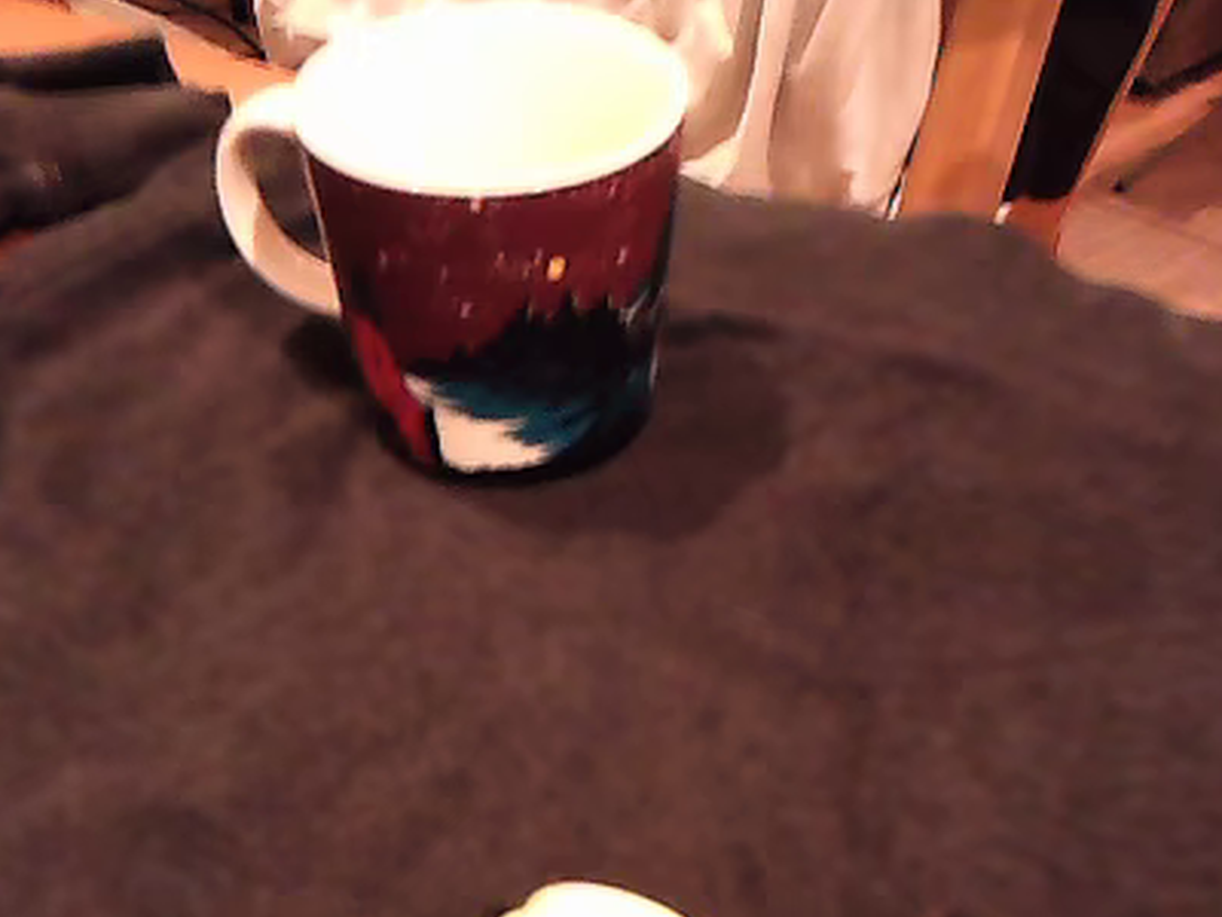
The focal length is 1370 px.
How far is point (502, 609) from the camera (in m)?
0.288
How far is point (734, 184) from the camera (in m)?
0.560
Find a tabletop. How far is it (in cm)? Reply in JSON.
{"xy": [1180, 652], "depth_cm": 27.8}
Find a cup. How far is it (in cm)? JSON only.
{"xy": [481, 221], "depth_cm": 26.4}
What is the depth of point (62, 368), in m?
0.347
